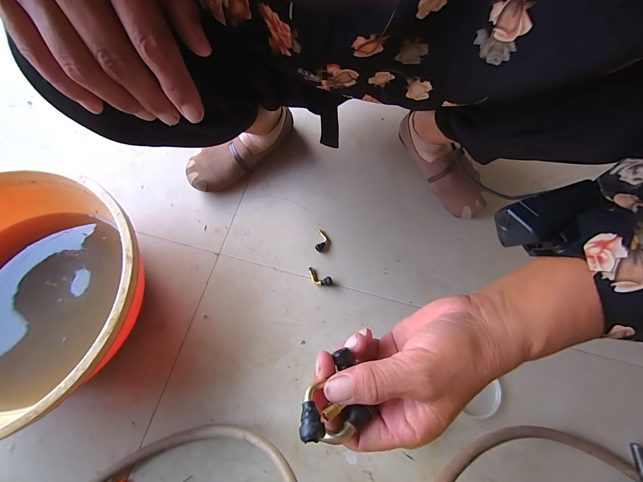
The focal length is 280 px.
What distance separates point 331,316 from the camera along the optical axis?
49.8 cm

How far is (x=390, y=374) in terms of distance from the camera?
0.17 meters

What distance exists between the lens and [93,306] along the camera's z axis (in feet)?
2.10

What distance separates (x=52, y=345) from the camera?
0.57 m

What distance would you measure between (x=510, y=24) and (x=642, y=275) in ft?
0.53

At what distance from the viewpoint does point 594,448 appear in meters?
0.45

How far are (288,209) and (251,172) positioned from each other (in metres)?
0.12

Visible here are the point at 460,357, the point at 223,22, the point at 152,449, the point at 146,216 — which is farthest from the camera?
the point at 146,216

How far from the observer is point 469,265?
541 millimetres

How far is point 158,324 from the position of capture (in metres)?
0.49

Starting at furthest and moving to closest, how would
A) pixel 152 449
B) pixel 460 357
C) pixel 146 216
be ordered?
1. pixel 146 216
2. pixel 152 449
3. pixel 460 357

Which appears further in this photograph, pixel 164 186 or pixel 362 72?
pixel 164 186

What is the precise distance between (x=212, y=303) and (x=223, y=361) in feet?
0.33

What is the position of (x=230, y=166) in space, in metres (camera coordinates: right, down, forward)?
(-0.175, -0.144, 0.546)

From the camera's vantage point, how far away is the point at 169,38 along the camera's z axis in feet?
0.51

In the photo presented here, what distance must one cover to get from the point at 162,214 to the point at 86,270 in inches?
9.20

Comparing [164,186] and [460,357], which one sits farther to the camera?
[164,186]

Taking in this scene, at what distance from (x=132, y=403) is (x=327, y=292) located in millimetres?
354

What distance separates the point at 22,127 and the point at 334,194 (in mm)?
727

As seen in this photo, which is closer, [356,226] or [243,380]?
[243,380]

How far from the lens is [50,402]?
1.053 ft

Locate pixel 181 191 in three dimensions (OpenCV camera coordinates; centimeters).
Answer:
(-28.6, -10.2, 58.3)

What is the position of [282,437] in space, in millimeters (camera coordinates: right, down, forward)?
(-59, 296, 430)
